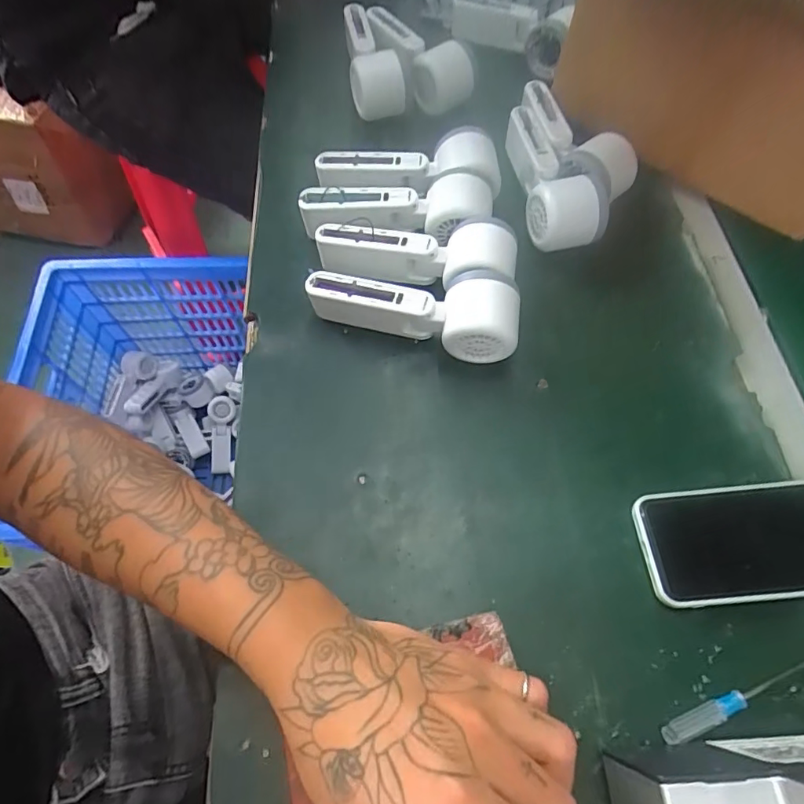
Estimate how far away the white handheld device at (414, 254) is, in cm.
41.9
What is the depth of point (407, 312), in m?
0.37
